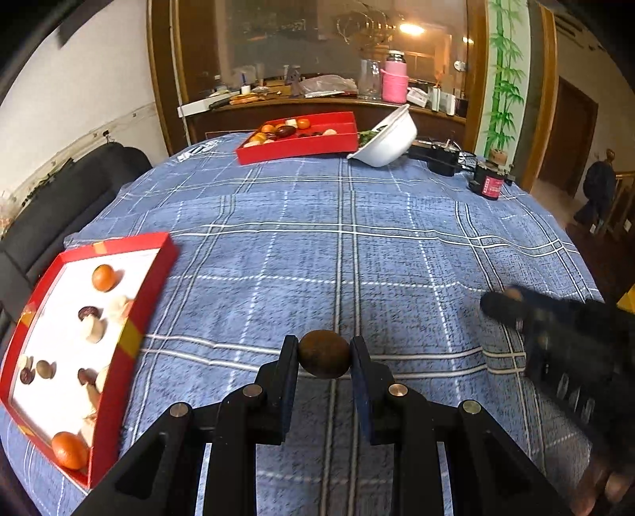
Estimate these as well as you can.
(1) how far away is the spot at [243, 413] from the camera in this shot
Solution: 6.6 centimeters
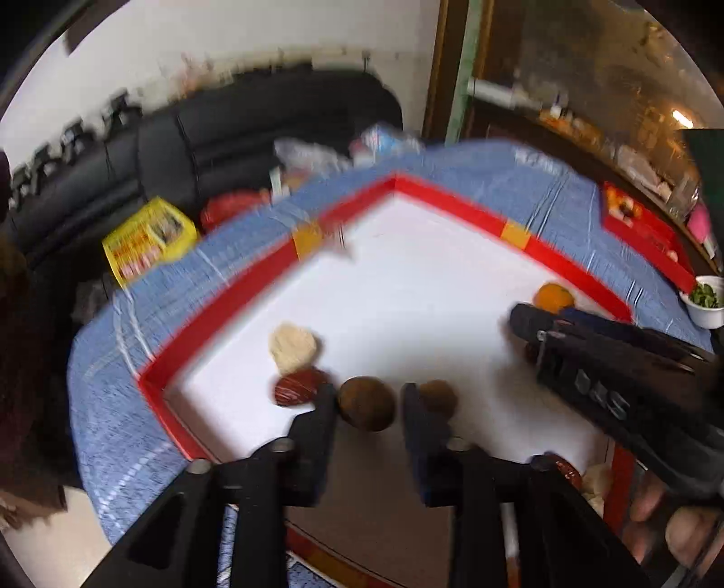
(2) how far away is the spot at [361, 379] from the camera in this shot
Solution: 11.5 centimeters
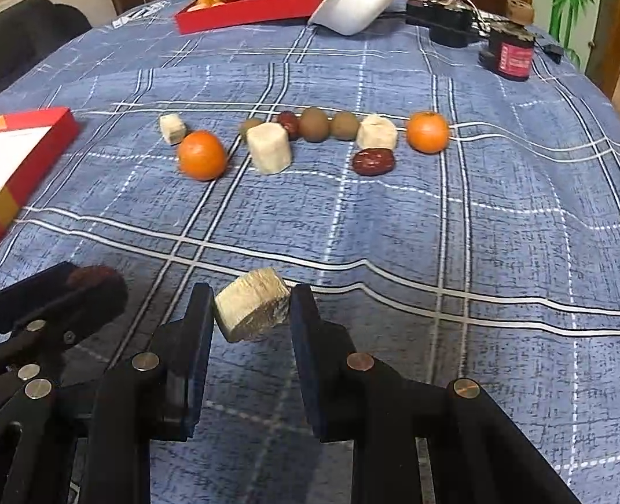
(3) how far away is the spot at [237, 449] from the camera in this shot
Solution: 13.4 centimeters
